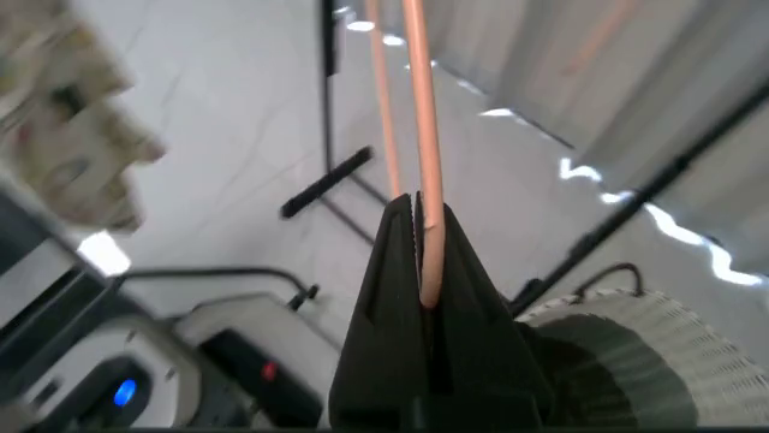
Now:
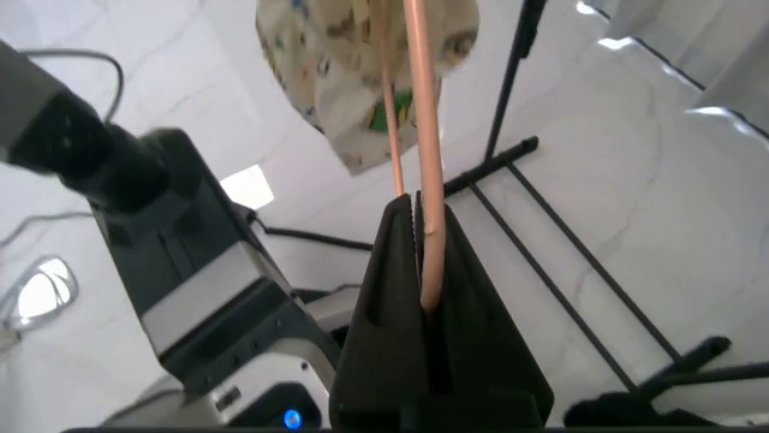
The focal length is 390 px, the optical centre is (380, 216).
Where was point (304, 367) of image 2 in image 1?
[131, 337]
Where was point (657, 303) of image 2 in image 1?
[487, 266]
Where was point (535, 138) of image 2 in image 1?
[369, 147]
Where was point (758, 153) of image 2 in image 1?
[534, 139]
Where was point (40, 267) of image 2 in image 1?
out of view
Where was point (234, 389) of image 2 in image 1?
[56, 377]
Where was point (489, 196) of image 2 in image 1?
[338, 205]
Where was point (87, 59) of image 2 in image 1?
out of view
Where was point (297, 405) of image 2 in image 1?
[129, 375]
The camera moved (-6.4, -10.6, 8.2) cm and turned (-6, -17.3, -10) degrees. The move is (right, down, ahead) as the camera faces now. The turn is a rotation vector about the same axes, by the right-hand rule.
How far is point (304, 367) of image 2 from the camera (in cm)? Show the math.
Match in image 1: (131, 337)
Lens distortion: small
Corrected for the turn = (131, 337) rotated by (6, 17.3, 10) degrees = (266, 252)
Shift in y = 252 − 367 = -115 px
Pixels from centre = 252 − 216 = 36 px
Depth = (focal length × move down − pixels from centre × move ahead) / shift = (390 × (-10.6) − 36 × 8.2) / (-115) = (-4134 − 295.2) / (-115) = -4429.2 / (-115) = 38.5 cm
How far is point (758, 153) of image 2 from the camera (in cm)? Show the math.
Match in image 1: (534, 139)
Lens distortion: too large to triangulate
Depth ≈ 112.7 cm
